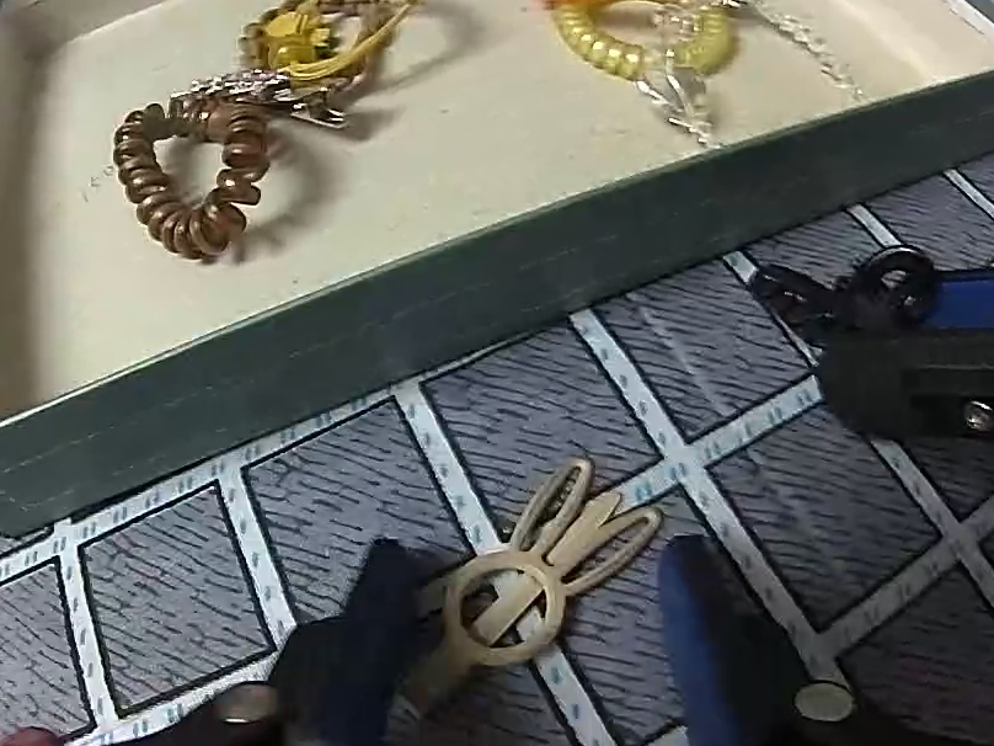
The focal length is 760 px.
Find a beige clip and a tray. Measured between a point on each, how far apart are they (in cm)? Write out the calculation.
Beige clip: pixel (564, 525), depth ≈ 13.3 cm
Tray: pixel (502, 186), depth ≈ 17.7 cm
Difference across the image ≈ 7.2 cm
Depth difference = 17.7 − 13.3 = 4.4 cm
Straight-line distance = √(difference across the image² + depth difference²) = √(7.2² + 4.4²) = 8.4 cm
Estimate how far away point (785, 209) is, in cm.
16.3
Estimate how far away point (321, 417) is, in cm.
14.7
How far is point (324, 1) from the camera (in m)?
0.22
